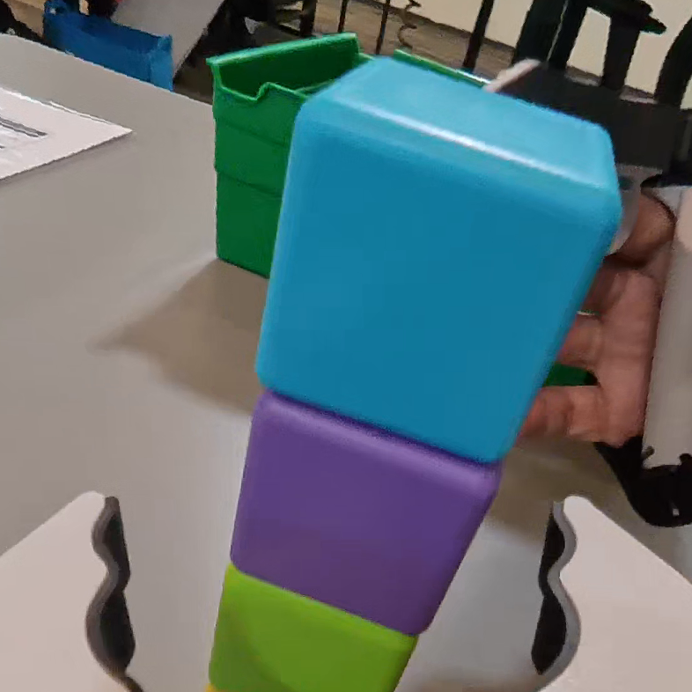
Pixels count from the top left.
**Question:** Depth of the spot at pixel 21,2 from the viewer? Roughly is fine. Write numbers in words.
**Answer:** one hundred sixty-five inches

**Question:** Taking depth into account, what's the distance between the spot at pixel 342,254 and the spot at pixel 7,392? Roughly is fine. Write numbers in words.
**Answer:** ten inches

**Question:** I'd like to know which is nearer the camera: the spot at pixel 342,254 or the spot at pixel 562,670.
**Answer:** the spot at pixel 562,670

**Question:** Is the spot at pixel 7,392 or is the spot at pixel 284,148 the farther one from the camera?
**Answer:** the spot at pixel 284,148

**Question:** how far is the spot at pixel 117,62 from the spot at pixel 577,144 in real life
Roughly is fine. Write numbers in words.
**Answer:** one hundred fifteen inches

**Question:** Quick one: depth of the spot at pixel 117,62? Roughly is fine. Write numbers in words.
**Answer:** one hundred ten inches

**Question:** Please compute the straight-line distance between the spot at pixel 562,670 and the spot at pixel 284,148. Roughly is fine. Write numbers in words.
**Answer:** fourteen inches

